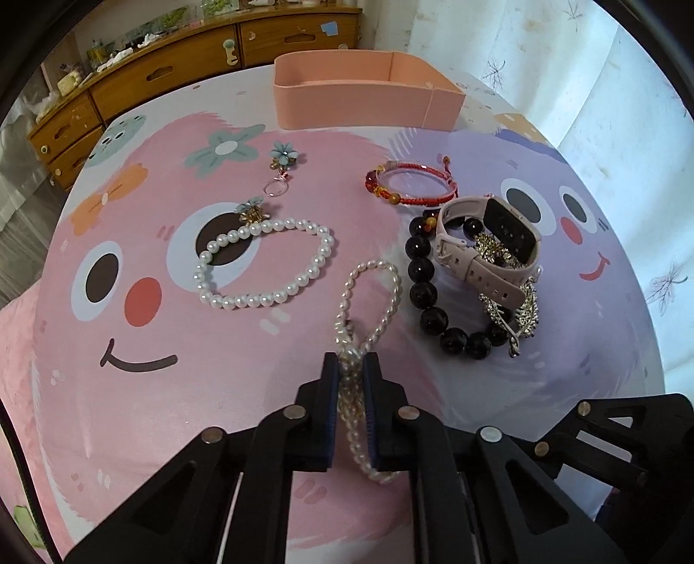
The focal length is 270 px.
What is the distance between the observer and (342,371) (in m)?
0.126

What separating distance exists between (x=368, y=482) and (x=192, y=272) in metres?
0.156

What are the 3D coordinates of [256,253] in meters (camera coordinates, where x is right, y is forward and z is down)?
(-0.054, 0.154, -0.025)

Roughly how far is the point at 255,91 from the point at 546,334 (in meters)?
0.385

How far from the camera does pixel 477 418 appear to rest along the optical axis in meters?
0.124

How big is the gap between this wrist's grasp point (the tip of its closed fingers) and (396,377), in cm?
2.8

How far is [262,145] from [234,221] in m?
0.087

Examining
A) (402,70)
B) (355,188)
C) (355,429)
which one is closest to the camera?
(355,429)

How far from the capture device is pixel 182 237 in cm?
15.6

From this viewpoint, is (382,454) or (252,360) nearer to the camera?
(382,454)

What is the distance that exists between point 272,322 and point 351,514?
111 mm

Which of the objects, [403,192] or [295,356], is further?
[403,192]

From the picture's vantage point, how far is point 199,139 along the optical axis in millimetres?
201

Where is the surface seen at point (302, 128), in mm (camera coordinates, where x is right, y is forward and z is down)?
(-39, 207, -150)

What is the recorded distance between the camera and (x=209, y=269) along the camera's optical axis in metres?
0.148

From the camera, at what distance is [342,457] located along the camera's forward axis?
114 millimetres

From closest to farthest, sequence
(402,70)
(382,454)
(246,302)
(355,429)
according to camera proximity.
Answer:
(382,454)
(355,429)
(246,302)
(402,70)

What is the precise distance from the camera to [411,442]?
0.226 feet

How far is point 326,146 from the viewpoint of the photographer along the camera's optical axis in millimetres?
198

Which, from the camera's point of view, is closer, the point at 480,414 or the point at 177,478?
the point at 177,478

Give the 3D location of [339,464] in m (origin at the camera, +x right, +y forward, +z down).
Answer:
(-0.003, 0.112, 0.084)

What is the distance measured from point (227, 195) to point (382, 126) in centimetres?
15.5

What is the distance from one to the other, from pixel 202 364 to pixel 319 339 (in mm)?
66

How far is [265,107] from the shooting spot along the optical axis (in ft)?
0.737

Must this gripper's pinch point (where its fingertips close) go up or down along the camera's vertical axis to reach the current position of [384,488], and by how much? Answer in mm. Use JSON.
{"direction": "down", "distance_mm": 63}

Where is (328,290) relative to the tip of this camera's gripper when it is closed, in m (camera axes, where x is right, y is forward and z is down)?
(-0.009, 0.017, -0.037)

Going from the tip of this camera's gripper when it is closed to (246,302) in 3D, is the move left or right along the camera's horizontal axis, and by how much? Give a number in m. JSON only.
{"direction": "left", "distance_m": 0.054}
